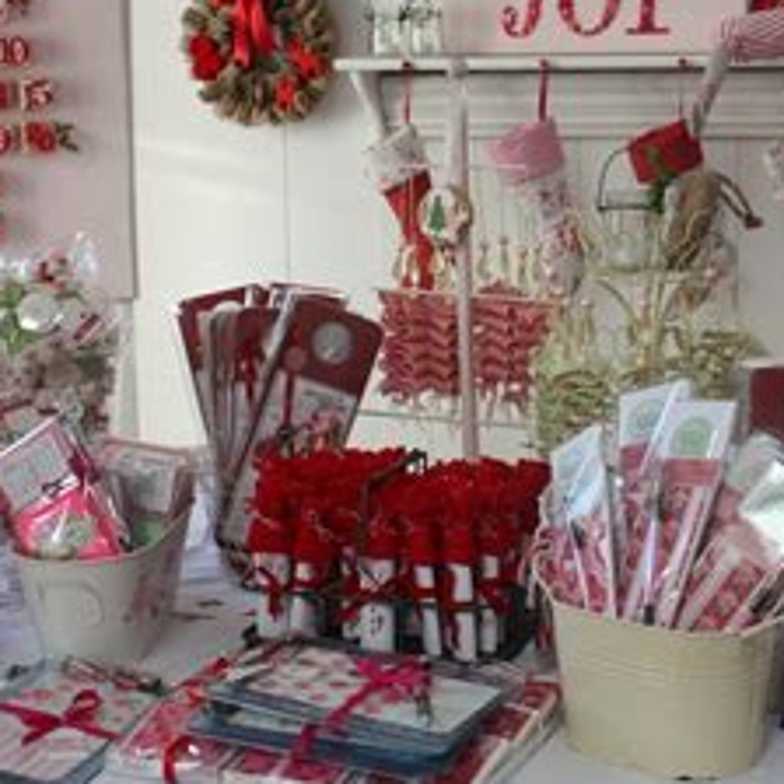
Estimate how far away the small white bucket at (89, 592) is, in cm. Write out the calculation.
Endpoints: (14, 563), (182, 563)
Real size: about 14.8 cm
Size in pixels = 182 - 14 = 168 px
Focal length: about 1620 px
Depth = focal length * real size / size in pixels = 1620 * 14.8 / 168 = 142.7 cm
